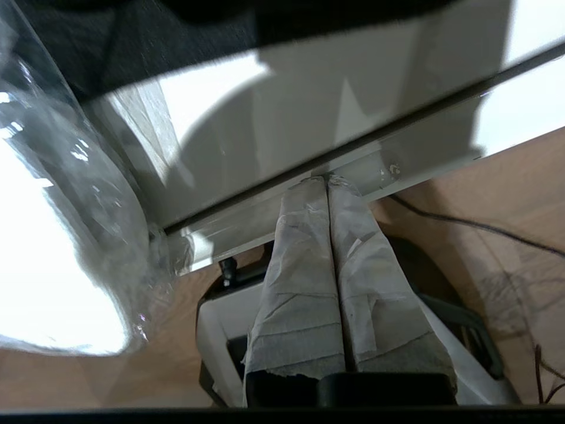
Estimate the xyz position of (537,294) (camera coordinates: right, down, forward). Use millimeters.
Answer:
(508, 164, 740)

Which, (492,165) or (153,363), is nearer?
(492,165)

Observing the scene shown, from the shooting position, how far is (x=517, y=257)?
713 millimetres

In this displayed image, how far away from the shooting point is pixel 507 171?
65.6cm

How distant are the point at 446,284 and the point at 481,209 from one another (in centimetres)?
15.6

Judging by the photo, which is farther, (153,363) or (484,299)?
(153,363)

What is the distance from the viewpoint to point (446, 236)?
2.383 ft

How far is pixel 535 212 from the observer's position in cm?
67.0

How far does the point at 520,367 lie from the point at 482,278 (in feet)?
0.864

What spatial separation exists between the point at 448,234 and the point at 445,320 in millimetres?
198

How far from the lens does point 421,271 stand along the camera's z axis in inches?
25.94

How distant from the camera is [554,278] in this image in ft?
2.349

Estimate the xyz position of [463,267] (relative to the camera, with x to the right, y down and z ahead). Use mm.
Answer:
(361, 110, 748)

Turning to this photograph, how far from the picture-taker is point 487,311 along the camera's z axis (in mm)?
783

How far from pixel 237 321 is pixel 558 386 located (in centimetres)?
74.2

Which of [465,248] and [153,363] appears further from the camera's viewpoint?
[153,363]

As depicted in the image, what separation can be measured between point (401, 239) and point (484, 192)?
0.173 meters

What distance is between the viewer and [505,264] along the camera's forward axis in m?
0.726

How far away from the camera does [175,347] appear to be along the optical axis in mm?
1126

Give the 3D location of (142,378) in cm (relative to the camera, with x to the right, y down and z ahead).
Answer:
(-45.9, 54.6, 125.6)

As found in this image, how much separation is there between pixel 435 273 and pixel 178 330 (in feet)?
2.375
